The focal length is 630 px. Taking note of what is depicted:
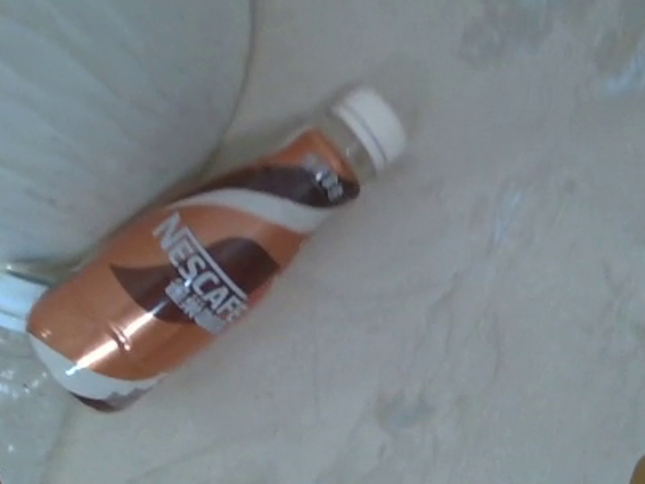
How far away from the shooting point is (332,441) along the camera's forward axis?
0.26 m

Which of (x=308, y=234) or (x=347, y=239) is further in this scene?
(x=347, y=239)

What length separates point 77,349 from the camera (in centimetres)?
22.7

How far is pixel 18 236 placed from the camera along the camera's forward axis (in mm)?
245

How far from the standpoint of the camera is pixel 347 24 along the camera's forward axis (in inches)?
11.39

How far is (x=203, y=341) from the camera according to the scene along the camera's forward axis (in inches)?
9.53

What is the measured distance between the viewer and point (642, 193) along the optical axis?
244 millimetres

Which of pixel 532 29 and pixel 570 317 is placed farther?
pixel 532 29

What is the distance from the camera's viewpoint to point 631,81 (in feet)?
0.83

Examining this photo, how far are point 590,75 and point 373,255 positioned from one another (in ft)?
0.37

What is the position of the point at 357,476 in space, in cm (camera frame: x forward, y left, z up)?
(25.4, -1.4, -9.6)

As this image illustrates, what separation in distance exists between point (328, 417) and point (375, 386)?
0.078 ft

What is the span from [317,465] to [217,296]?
0.282ft

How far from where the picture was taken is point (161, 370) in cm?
23.9

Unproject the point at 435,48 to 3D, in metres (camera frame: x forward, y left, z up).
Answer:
(0.276, -0.049, 0.084)

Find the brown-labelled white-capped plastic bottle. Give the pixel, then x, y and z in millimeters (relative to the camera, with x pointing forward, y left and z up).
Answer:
(201, 279), at (229, 44, -14)

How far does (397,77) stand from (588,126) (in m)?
0.08
